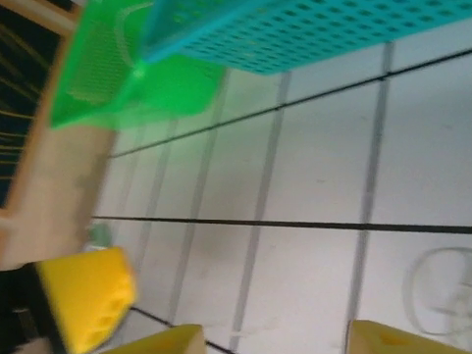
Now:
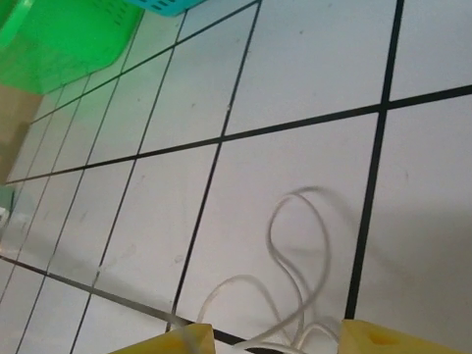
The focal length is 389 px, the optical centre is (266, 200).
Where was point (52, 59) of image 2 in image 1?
[146, 113]
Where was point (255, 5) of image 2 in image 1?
[377, 82]
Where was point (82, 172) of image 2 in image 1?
[193, 225]
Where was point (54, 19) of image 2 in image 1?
[157, 85]
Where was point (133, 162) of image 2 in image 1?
[256, 228]
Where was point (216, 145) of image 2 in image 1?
[362, 232]
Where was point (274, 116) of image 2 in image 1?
[429, 215]
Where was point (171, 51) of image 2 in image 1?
[276, 113]
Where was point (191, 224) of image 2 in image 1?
[346, 311]
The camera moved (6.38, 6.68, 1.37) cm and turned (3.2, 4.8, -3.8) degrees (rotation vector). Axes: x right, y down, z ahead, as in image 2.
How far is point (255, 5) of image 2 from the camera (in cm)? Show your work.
Match in image 1: (377, 82)
Lens distortion: small
Without the rotation = (377, 82) rotated by (-3.2, -4.8, 3.8) degrees = (348, 114)
Parallax in y = 114 - 5 = 109 px
Pixels from centre = 114 - 200 = -86 px
Depth = (focal length · move down - pixels from centre · move ahead) / parallax = (389 · 6.68 - (-86) · 1.37) / 109 = (2598.52 - (-117.82)) / 109 = 2716.34 / 109 = 24.9 cm
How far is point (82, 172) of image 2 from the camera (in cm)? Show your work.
Match in image 1: (193, 225)
Lens distortion: small
Without the rotation = (193, 225) rotated by (-3.2, -4.8, 3.8) degrees = (156, 242)
Parallax in x = 156 - 82 = 74 px
Pixels from centre = 156 - 266 = -110 px
Depth = (focal length · move right - pixels from centre · move ahead) / parallax = (389 · 6.38 - (-110) · 1.37) / 74 = (2481.82 - (-150.7)) / 74 = 2632.52 / 74 = 35.6 cm
